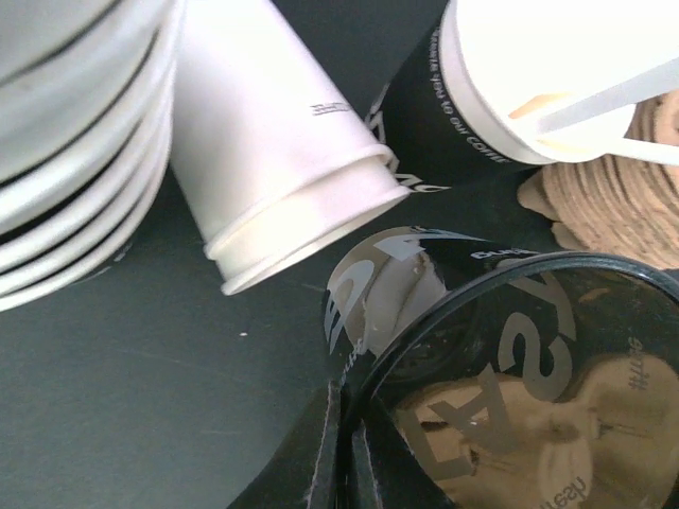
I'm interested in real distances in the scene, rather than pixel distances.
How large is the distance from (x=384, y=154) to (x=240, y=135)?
5.6 cm

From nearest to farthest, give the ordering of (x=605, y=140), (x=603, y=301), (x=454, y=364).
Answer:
(x=603, y=301), (x=454, y=364), (x=605, y=140)

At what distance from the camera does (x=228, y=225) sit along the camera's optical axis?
0.144 meters

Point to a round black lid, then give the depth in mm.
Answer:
(521, 392), 123 mm

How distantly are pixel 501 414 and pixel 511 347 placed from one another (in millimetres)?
20

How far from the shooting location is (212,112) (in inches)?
5.69

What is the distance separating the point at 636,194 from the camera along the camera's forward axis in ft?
0.640

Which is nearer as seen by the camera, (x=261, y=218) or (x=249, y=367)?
(x=261, y=218)

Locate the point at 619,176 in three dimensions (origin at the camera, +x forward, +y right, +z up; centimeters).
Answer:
(19.7, 13.3, 3.9)

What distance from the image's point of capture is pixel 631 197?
19.6 centimetres

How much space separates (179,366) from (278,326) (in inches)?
1.99

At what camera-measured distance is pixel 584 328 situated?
4.35 inches

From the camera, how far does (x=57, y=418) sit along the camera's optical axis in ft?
0.579

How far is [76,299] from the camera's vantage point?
0.600 ft

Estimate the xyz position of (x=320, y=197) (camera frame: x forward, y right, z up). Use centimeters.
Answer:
(14.3, -0.7, 2.0)

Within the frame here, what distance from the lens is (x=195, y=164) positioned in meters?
0.150

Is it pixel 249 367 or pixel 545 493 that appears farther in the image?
pixel 249 367

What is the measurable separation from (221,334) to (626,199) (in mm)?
208
